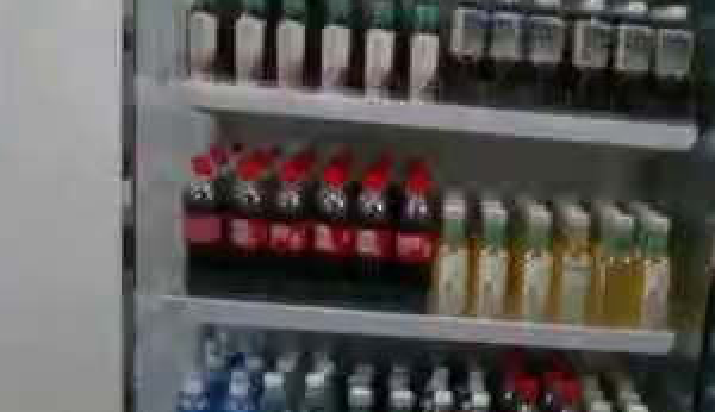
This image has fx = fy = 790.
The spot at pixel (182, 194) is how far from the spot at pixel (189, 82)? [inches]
around 7.5 inches
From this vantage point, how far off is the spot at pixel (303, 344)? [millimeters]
around 1601 millimeters
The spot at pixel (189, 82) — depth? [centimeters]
around 138.8 centimeters
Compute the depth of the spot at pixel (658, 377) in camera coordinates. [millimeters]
around 1388 millimeters
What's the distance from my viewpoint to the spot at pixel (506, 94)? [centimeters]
around 138.8 centimeters
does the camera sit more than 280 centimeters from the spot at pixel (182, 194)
no
